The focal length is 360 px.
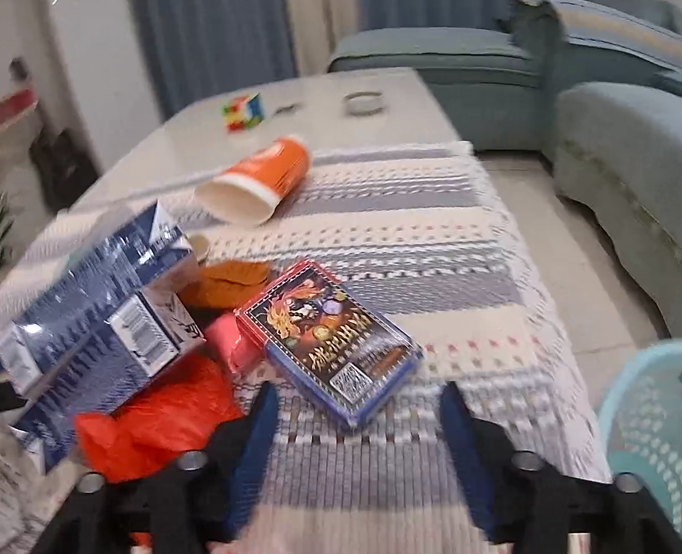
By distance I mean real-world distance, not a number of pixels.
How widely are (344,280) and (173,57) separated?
7.639 feet

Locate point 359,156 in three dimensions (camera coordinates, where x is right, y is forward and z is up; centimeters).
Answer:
(2.2, 43.5, 15.1)

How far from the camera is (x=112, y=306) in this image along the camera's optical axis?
6.10 inches

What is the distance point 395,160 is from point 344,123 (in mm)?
188

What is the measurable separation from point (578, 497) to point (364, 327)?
0.14m

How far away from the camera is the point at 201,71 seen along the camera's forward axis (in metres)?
1.88

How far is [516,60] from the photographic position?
3.048 ft

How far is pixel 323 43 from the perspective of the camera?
1806mm

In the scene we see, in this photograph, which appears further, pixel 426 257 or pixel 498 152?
pixel 498 152

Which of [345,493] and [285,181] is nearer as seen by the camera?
[345,493]

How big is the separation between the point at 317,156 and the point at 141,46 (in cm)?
187.8

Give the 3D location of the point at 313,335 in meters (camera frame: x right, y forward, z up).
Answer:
(-0.014, 0.188, -0.031)

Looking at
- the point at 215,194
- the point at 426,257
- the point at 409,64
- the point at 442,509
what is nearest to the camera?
the point at 442,509

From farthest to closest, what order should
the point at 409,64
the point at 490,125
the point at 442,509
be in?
the point at 490,125 > the point at 409,64 > the point at 442,509

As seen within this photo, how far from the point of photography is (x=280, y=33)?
1.75m

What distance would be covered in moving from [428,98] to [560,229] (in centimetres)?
55.2

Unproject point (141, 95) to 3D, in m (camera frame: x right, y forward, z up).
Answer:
(-1.133, 1.631, 1.039)

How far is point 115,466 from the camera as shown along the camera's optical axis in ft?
0.38

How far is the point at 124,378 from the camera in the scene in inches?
5.71

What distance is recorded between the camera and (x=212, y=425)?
143 mm

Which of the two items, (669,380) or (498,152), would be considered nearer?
(669,380)

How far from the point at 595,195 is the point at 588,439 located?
3.026ft

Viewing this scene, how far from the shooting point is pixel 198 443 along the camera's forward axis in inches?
5.35
